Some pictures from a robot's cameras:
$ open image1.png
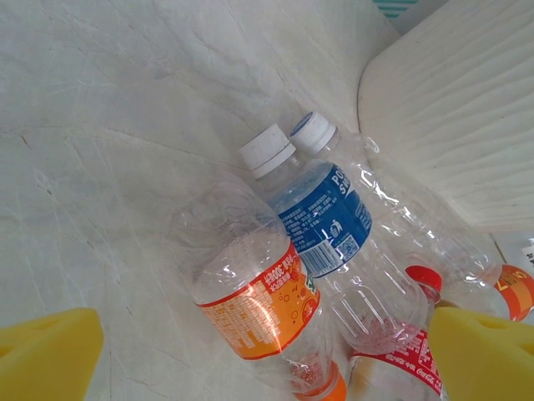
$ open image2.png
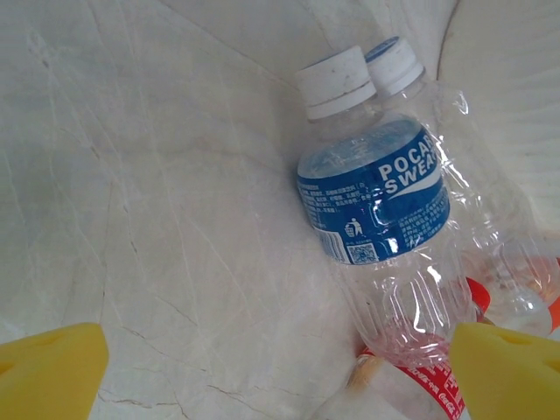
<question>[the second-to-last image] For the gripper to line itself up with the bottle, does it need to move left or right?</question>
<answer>right</answer>
